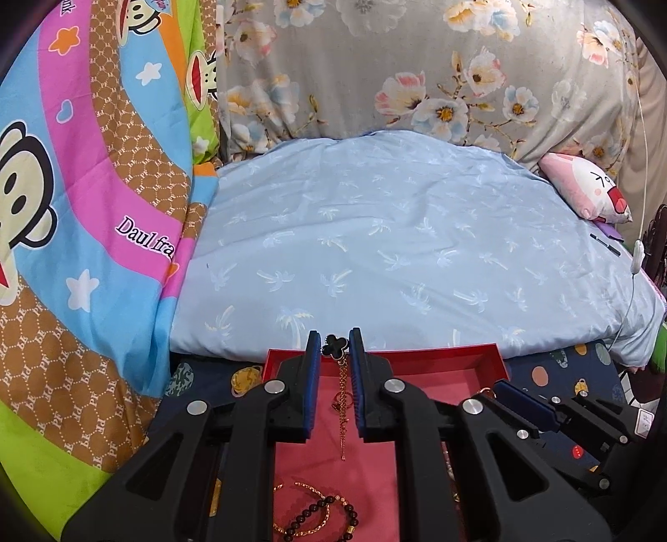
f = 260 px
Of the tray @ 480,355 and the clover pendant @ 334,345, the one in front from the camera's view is the clover pendant.
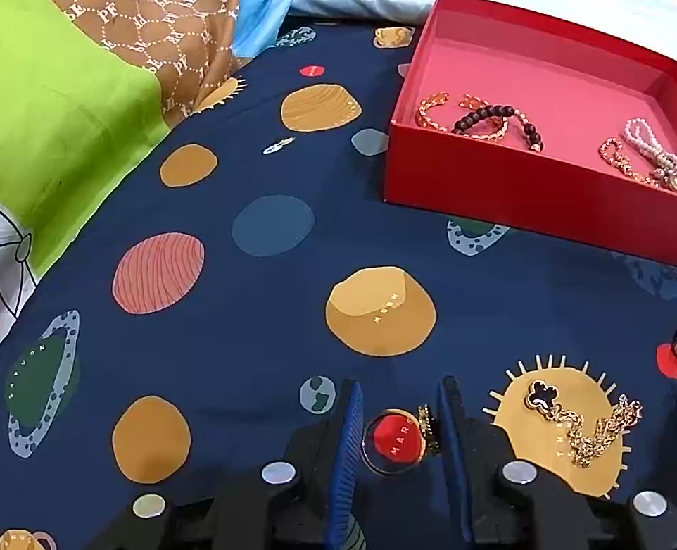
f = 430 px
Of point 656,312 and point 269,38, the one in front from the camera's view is point 656,312.
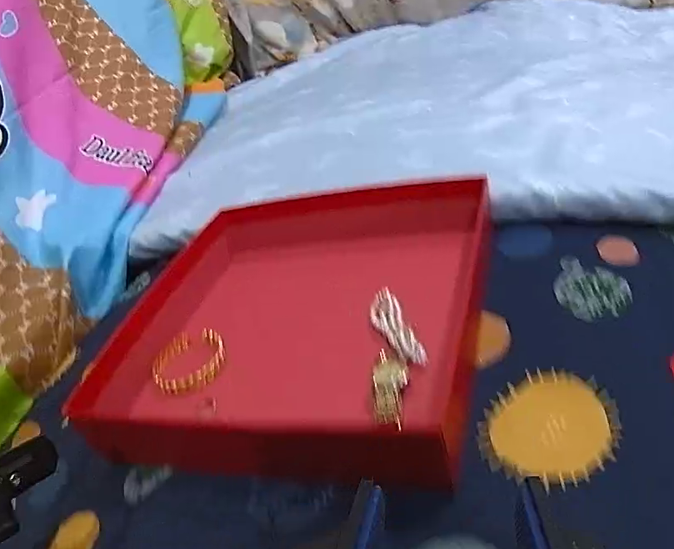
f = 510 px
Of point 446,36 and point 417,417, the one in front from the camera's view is point 417,417.
